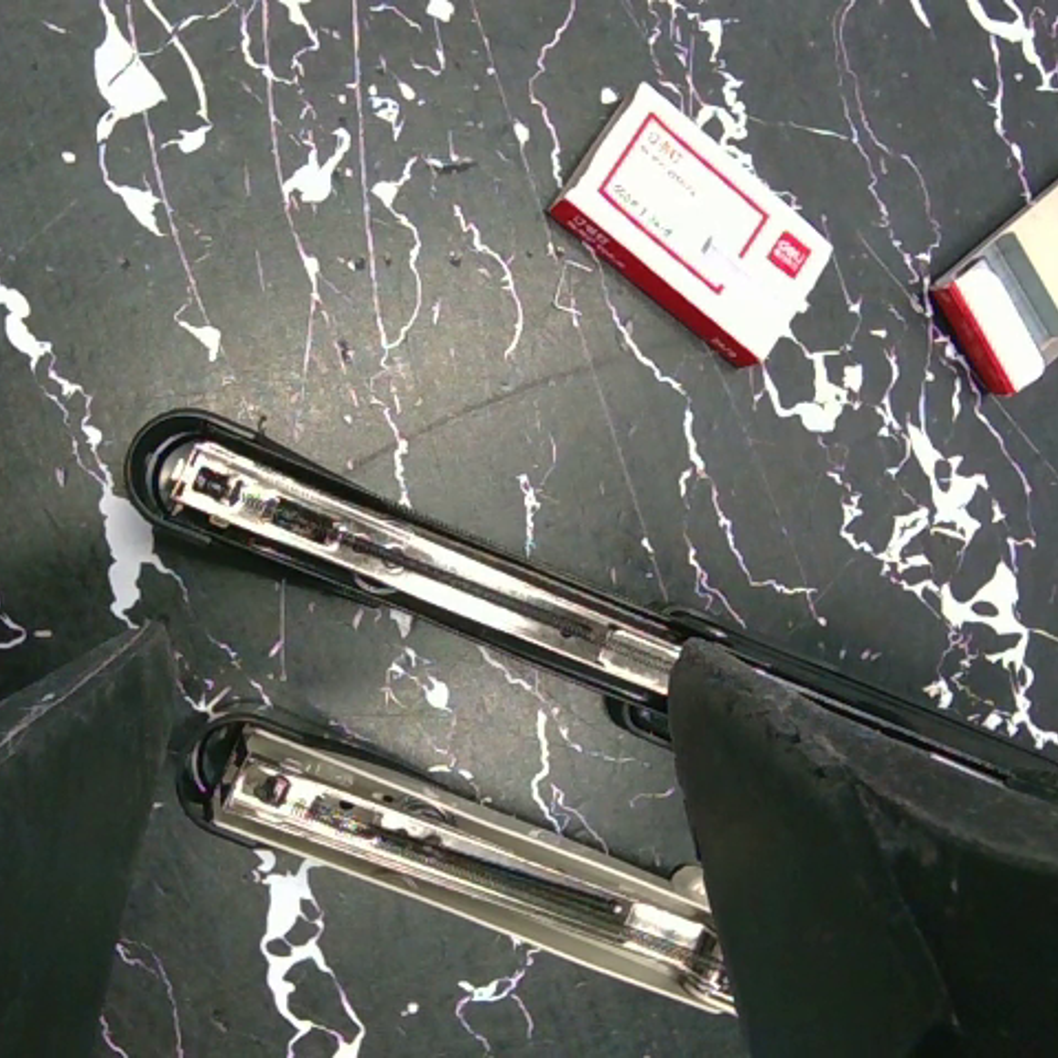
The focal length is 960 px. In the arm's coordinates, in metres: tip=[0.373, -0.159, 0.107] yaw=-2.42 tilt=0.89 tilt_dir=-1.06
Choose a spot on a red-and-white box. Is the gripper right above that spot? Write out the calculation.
Red-and-white box: pixel (662, 203)
Where the gripper would land: (325, 606)
Offset right in the image ≈ 0.083 m
Offset up in the image ≈ 0.102 m
Image right, in the arm's axes = (cos(yaw), sin(yaw)) = (cos(-2.42), sin(-2.42)) = (-0.751, -0.661)
Image up, in the arm's axes = (-sin(yaw), cos(yaw)) = (0.661, -0.751)
Move = offset right × image right + offset up × image up = 0.083 × (-0.751, -0.661) + 0.102 × (0.661, -0.751) = (0.005, -0.131) m
Target = tip + move = (0.373, -0.159) + (0.005, -0.131) = (0.378, -0.290) m
Distance to move = √(0.005² + (-0.131)²) = 0.131 m
Lined up (within 0.02 m)? 0.131 ≥ 0.02, so no
